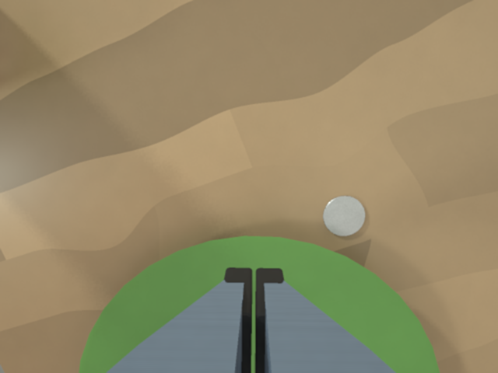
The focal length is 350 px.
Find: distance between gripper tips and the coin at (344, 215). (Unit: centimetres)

Roughly 8.7cm.

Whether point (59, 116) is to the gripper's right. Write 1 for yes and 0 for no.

0

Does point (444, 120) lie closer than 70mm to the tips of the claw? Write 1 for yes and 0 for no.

0

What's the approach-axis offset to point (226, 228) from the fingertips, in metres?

Roughly 0.075m.

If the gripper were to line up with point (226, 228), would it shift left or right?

Left.

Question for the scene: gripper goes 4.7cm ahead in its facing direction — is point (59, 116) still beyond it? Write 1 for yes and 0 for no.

1

